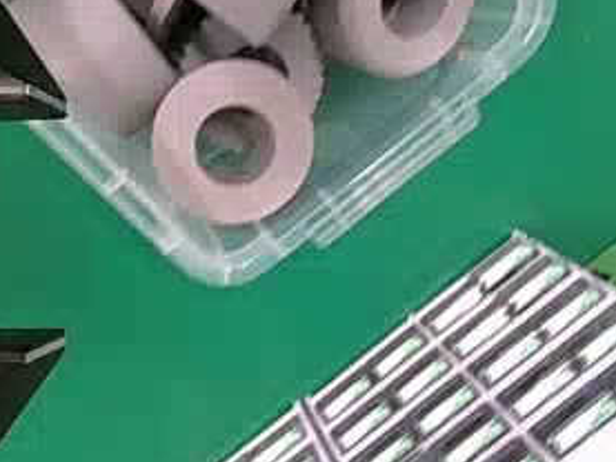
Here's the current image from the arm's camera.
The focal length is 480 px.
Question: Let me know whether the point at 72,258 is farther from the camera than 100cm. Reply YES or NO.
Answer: NO

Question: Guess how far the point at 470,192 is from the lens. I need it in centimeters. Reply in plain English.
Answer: About 54.5cm.

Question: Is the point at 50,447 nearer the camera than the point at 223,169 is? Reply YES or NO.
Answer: NO

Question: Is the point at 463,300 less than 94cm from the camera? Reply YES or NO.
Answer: YES

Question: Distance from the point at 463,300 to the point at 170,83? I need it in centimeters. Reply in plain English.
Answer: Approximately 42.9cm.

